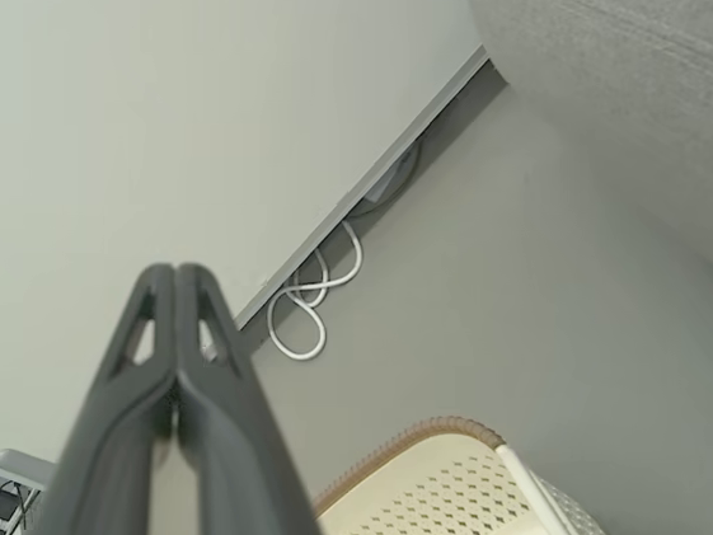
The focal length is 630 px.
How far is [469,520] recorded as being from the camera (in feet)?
1.850

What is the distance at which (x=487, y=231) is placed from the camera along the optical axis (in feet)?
2.509

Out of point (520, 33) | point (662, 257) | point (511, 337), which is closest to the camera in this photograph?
point (520, 33)

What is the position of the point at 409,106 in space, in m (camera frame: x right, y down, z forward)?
(0.061, -0.196, 0.795)

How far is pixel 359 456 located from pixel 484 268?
252 mm

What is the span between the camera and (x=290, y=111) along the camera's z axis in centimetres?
74.4

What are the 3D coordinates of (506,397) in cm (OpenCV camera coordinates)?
(13.6, 12.3, 65.3)

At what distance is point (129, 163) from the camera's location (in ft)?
2.312

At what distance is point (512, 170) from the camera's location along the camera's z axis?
77.9 cm

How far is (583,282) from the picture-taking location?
0.656 meters

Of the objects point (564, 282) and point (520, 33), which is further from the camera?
point (564, 282)

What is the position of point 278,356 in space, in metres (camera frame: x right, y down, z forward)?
(-0.113, 0.130, 0.916)

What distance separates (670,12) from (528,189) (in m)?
0.491

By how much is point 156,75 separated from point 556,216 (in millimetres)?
448

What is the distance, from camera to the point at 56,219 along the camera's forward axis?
27.98 inches

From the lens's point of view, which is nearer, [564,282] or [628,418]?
[628,418]

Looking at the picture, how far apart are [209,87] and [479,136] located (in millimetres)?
347

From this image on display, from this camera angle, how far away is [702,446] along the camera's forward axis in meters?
0.529

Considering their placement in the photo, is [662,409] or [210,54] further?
[210,54]

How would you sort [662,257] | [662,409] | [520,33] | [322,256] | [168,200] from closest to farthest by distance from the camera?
[520,33]
[662,409]
[662,257]
[168,200]
[322,256]

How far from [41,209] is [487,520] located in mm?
576

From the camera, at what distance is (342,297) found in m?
0.880

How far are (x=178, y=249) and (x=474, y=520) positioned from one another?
45.9cm
